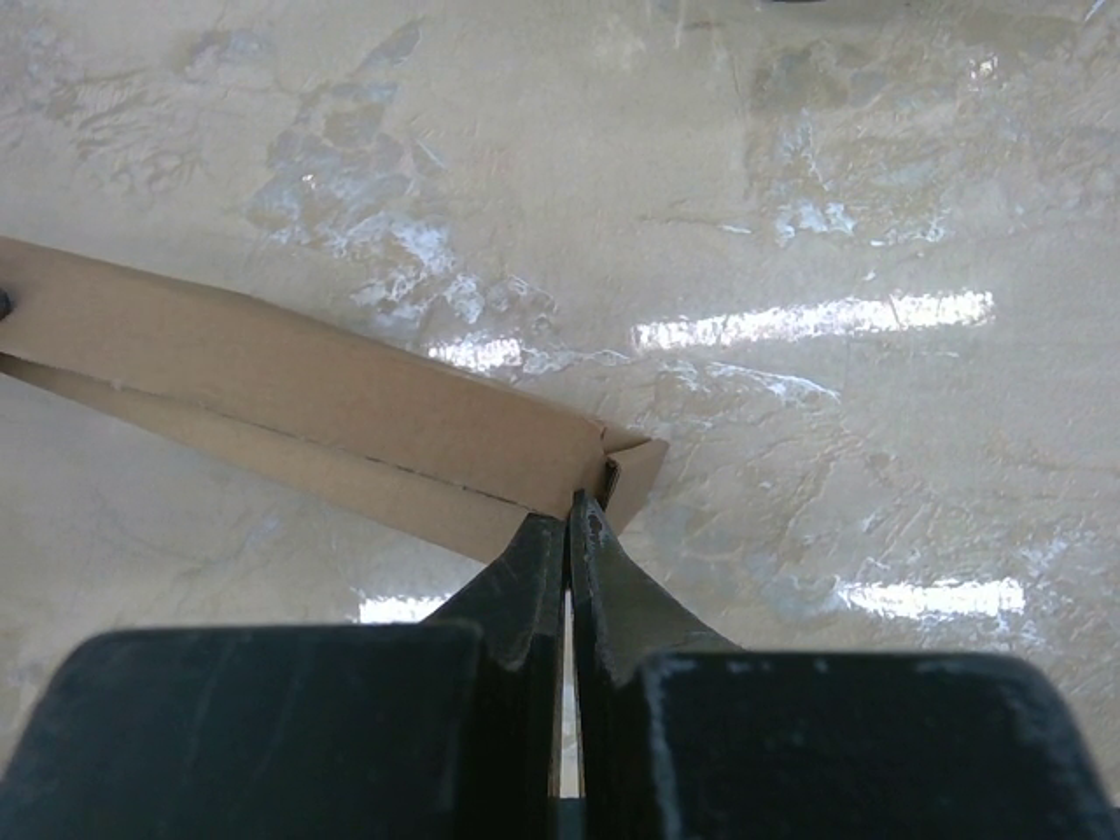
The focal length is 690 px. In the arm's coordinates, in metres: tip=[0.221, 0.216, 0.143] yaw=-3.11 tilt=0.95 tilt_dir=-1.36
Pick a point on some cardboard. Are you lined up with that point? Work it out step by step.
Cardboard: at (403, 438)
Spot straight below the gripper: (649, 492)
Offset right in the picture ≈ -0.036 m
Offset up in the picture ≈ 0.016 m
Picture right, in the arm's axes = (cos(yaw), sin(yaw)) = (cos(-3.11), sin(-3.11)) = (-1.000, -0.032)
Picture up, in the arm's axes = (-sin(yaw), cos(yaw)) = (0.032, -1.000)
Move = offset right × picture right + offset up × picture up = -0.036 × (-1.000, -0.032) + 0.016 × (0.032, -1.000) = (0.037, -0.015) m
New position = tip + move = (0.221, 0.216) + (0.037, -0.015) = (0.258, 0.201) m
Length of the move = √(0.037² + (-0.015)²) = 0.040 m
Lined up (within 0.02 m)? 0.040 ≥ 0.02, so no
